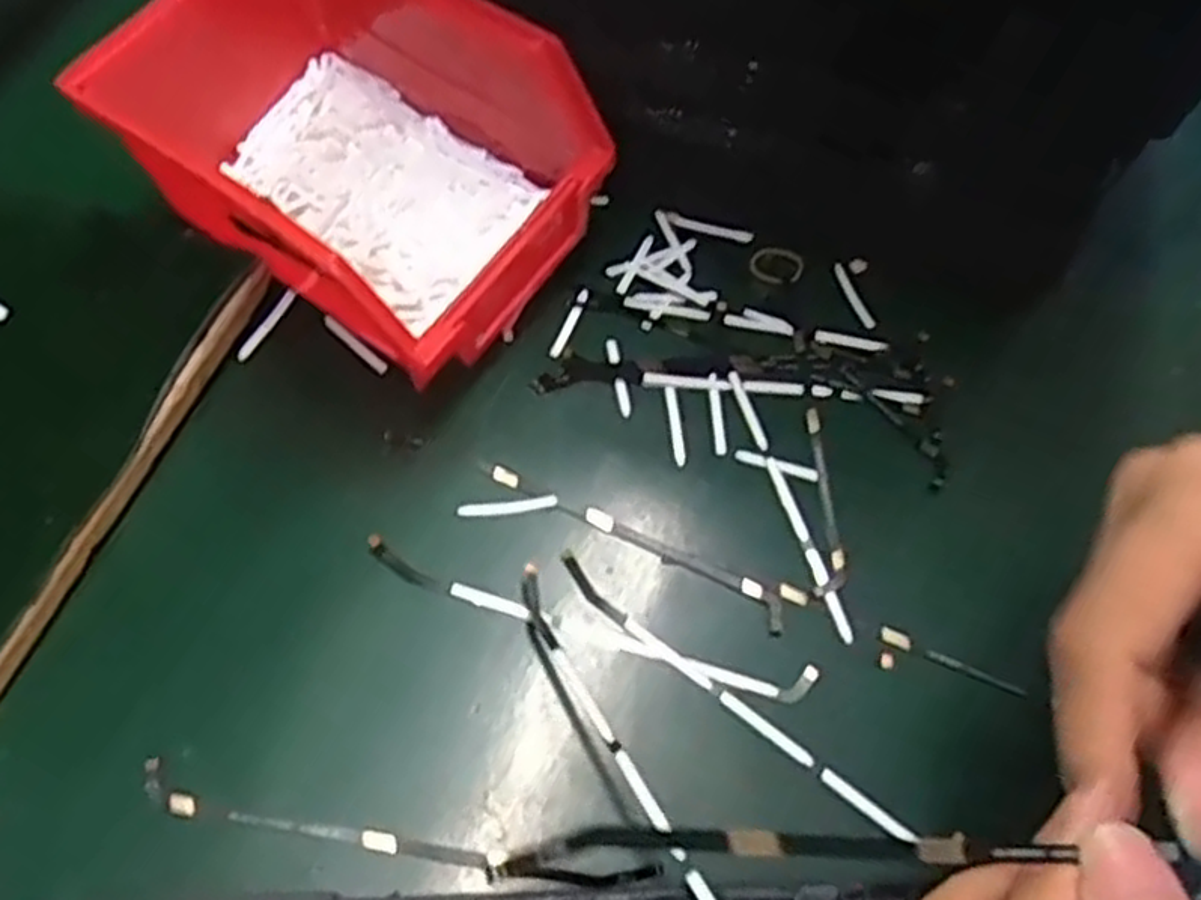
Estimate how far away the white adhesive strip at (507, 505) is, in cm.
32.2
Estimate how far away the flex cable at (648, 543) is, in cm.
32.1
